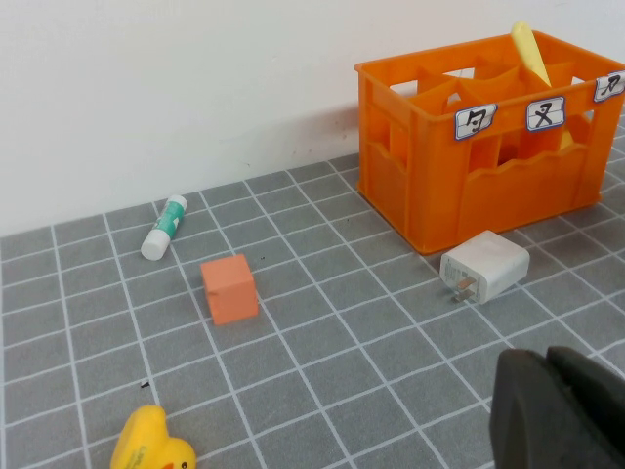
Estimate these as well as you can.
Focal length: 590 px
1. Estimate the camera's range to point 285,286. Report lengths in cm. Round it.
52 cm.
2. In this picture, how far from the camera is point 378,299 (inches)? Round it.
20 in.
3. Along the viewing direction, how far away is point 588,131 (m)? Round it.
0.54 m.
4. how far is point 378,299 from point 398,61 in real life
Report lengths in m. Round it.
0.25 m.
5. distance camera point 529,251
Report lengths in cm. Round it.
55 cm.
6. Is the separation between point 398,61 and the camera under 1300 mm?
Yes.
